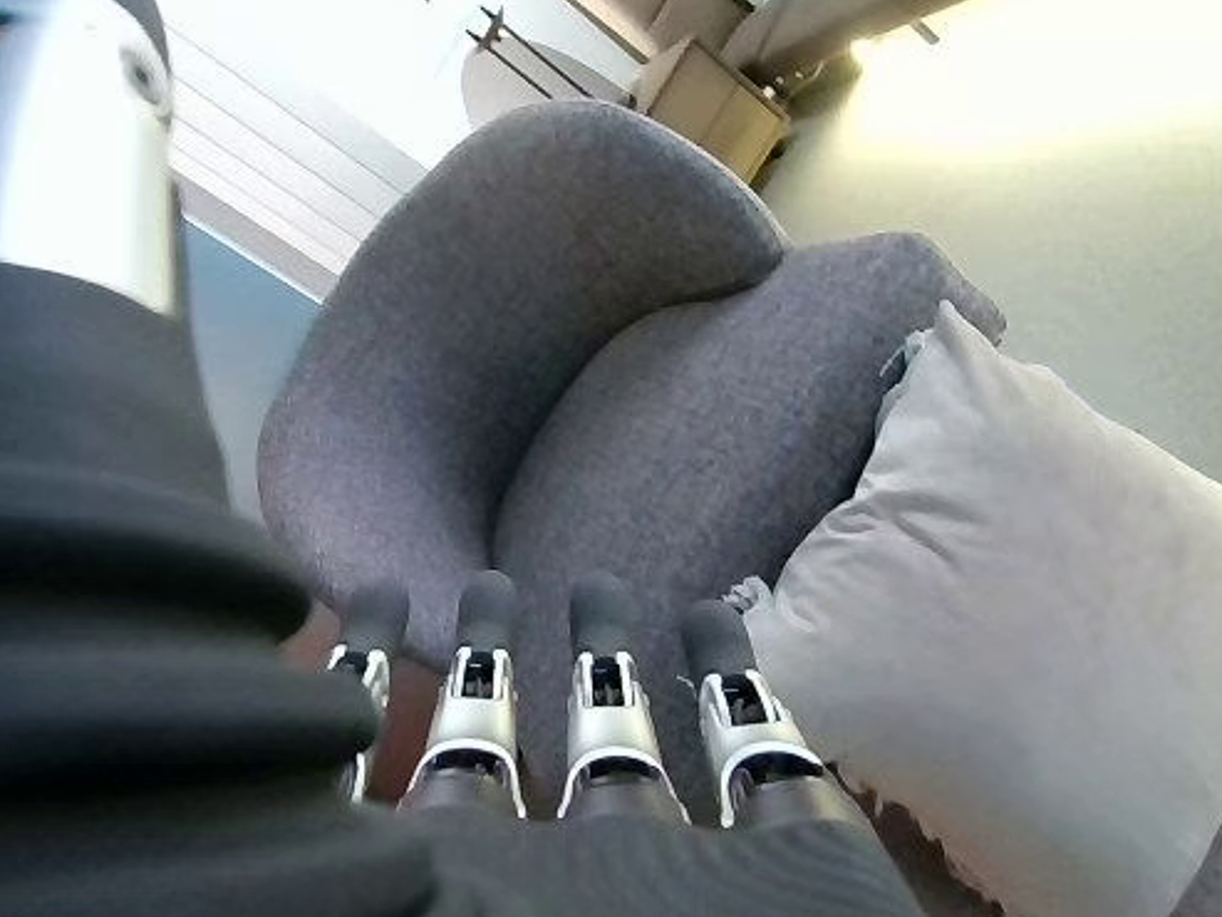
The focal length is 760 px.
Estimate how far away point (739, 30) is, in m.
2.136
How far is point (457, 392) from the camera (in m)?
1.257
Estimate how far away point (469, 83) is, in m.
2.129
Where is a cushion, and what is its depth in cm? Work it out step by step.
Location: (1057, 638)
Opposite edges: (912, 814), (1149, 442)
Apparent size = sqrt((1149 - 912)**2 + (814 - 442)**2) = 441 px
Real size ~ 35.7 cm
Depth = focal length * real size / apparent size = 760 * 35.7 / 441 = 61.5 cm
